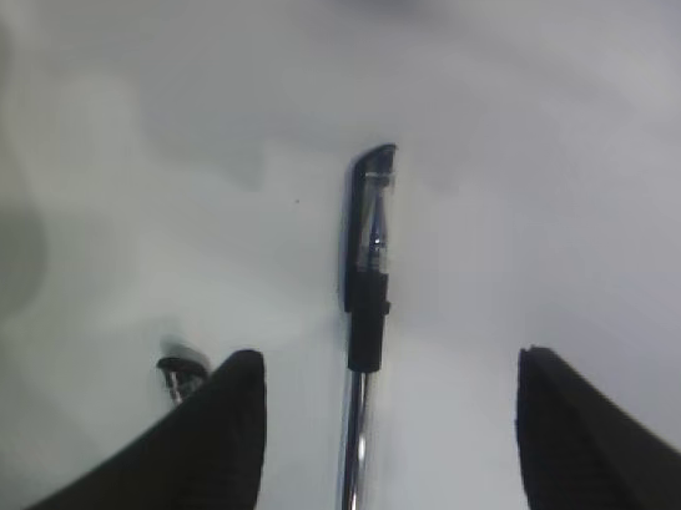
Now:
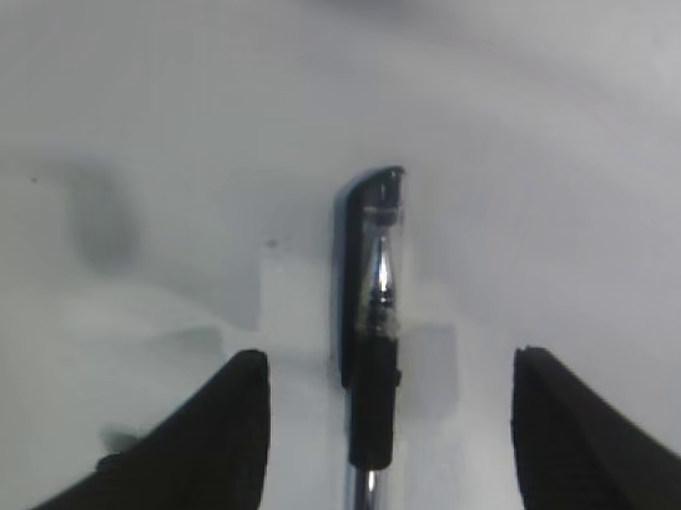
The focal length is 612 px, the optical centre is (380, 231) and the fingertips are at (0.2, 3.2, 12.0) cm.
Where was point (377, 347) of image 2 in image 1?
[372, 278]
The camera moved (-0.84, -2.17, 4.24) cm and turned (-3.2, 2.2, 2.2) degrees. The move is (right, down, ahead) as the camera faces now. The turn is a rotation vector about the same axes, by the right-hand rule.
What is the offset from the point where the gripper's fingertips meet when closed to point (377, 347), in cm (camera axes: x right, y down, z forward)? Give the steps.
Match in image 1: (372, 278)
Lens distortion: small
Without the rotation = (372, 278) rotated by (3.2, -2.2, -2.2) degrees = (350, 244)
Disparity in y = 244 - 347 = -103 px
Pixels from centre = 244 - 231 = 13 px
Depth = (focal length * move down - pixels from centre * move ahead) / disparity = (612 * (-2.17) - 13 * 4.24) / (-103) = (-1328.04 - 55.12) / (-103) = -1383.16 / (-103) = 13.4 cm
Right of the camera = (x - centre x) * depth / focal length = (377 - 380) * 13.4 / 612 = -0.1 cm
Down from the camera = (y - centre y) * depth / focal length = (347 - 231) * 13.4 / 612 = 2.5 cm
Offset = (right, down, depth) - fingertips = (-0.1, 2.5, 13.4) - (0.2, 3.2, 12.0) = (-0.3, -0.7, 1.4) cm
Between the fingers? no
